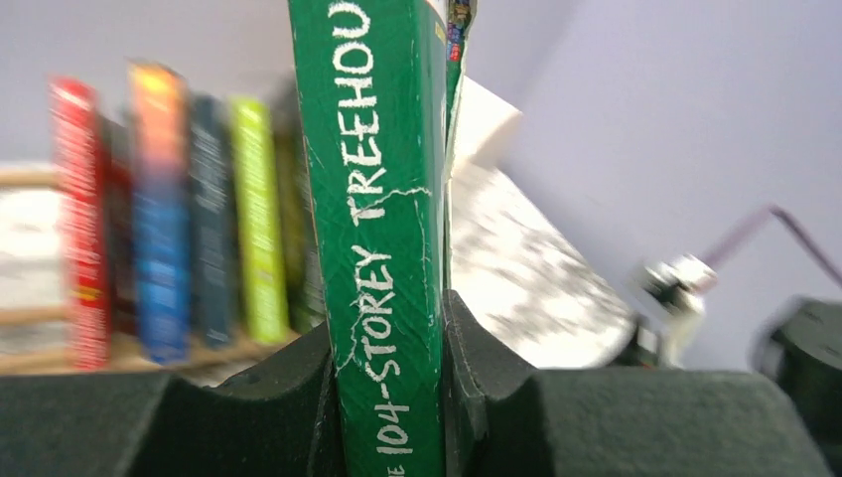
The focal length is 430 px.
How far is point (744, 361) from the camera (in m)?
0.654
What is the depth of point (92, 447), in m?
0.030
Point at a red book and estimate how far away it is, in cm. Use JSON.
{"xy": [79, 158], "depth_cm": 28.2}
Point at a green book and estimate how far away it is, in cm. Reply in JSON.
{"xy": [255, 178], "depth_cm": 34.1}
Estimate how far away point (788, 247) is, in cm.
59.7
